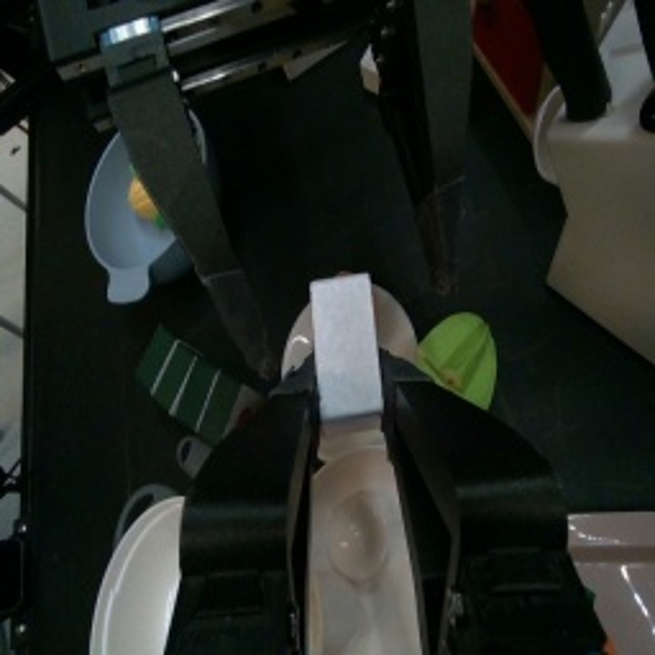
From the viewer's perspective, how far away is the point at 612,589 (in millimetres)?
214
